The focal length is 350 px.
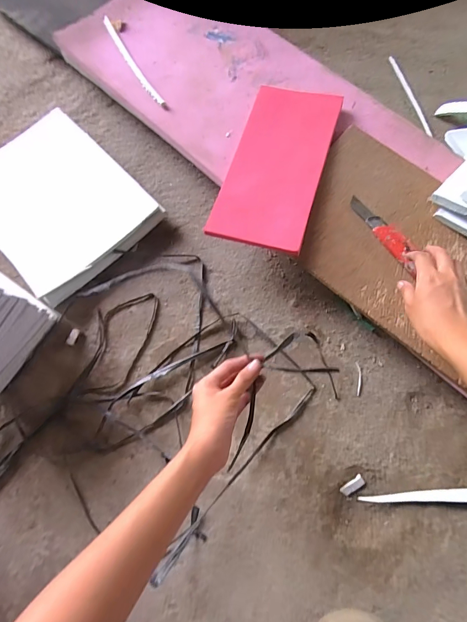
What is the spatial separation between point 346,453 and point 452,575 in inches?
6.82

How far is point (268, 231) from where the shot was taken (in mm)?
478

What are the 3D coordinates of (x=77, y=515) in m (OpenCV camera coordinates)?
(-0.202, 0.263, 0.457)

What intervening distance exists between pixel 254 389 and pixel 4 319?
31.0 cm

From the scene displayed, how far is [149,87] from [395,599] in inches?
31.21

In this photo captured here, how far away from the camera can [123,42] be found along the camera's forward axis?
614 mm

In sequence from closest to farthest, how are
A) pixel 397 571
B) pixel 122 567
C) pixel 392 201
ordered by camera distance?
pixel 122 567 < pixel 397 571 < pixel 392 201

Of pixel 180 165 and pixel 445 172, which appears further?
pixel 180 165

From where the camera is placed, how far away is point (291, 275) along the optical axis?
1.764 ft

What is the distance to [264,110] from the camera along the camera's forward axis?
21.50 inches

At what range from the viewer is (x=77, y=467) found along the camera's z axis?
0.47 meters

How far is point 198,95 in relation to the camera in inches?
22.70

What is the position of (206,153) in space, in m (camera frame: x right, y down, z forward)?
(-0.041, -0.240, 0.539)

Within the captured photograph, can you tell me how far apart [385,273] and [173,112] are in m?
0.41

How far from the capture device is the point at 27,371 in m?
0.50

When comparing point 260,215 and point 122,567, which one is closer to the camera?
point 122,567

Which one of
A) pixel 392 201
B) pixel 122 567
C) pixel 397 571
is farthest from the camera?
pixel 392 201

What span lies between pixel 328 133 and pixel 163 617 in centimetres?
66.6

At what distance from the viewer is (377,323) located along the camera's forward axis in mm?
454

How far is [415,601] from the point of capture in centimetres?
41.2

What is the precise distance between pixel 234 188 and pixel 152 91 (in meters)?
0.24

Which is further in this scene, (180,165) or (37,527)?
(180,165)

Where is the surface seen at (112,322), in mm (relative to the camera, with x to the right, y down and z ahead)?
(-181, 17, 530)
